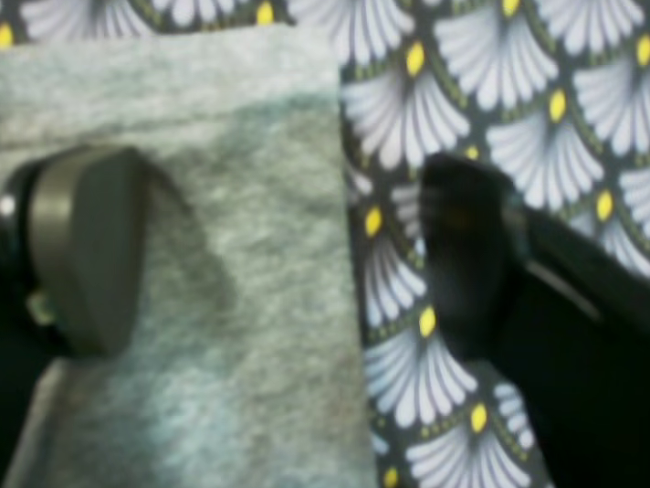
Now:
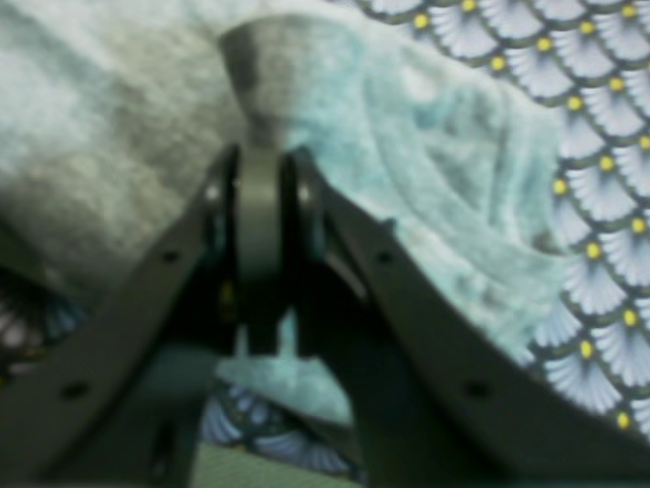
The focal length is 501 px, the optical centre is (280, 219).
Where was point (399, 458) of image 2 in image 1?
on the gripper
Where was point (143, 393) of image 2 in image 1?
on the gripper
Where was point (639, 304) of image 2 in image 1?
out of view
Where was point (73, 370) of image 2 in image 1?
on the gripper
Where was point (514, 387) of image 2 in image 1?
on the gripper
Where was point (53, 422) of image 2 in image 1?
on the gripper
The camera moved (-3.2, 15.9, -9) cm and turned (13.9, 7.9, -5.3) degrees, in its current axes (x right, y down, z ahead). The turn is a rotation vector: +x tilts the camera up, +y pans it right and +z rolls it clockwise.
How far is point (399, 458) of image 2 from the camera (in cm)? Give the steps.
In image 1: it moves with the camera, so can't triangulate
Depth by eye ≈ 7.0 cm
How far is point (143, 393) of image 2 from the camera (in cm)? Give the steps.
In image 1: it moves with the camera, so can't triangulate
Depth by eye ≈ 6.3 cm
